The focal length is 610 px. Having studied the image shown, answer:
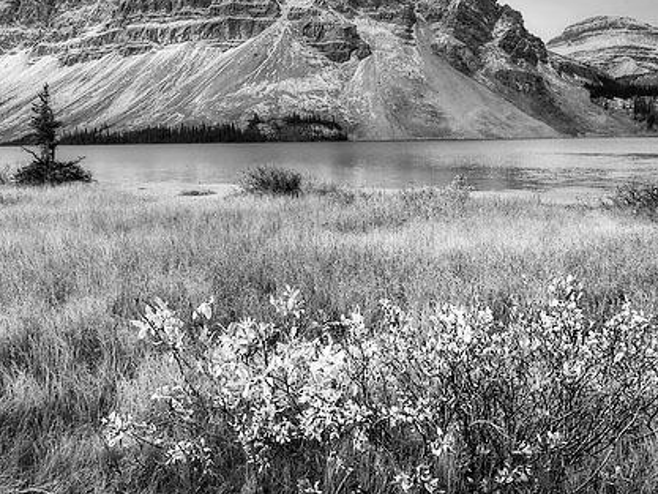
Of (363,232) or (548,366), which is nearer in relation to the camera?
(548,366)

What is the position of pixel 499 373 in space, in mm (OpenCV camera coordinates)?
(1036, 790, 4247)

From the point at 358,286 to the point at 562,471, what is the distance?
15.2 ft

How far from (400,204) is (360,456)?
17.1m

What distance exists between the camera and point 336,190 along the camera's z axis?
26.1 meters

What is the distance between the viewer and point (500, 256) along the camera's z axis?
35.4 feet

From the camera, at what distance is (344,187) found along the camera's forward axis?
31.8 metres

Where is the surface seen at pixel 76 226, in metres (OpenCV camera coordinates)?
(-6.18, -0.49, 13.90)

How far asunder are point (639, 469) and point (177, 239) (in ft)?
29.3

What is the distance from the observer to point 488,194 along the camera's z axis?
27.4m

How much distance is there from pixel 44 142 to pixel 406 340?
35.3m

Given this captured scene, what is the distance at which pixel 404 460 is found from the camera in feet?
13.5

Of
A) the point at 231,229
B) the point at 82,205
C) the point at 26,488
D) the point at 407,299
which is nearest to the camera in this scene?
the point at 26,488

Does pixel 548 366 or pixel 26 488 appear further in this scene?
pixel 548 366

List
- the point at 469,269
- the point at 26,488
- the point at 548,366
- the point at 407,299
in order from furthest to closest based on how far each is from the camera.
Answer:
the point at 469,269 → the point at 407,299 → the point at 548,366 → the point at 26,488

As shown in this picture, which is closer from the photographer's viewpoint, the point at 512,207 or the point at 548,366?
the point at 548,366

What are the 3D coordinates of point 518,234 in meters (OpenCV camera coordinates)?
(3.80, -0.33, 13.70)

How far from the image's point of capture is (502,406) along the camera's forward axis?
4341mm

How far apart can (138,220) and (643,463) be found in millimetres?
13373

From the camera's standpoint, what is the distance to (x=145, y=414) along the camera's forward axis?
171 inches

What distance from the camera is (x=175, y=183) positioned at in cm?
3752

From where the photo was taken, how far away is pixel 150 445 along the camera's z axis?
3960 millimetres

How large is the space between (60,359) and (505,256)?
7.69 m
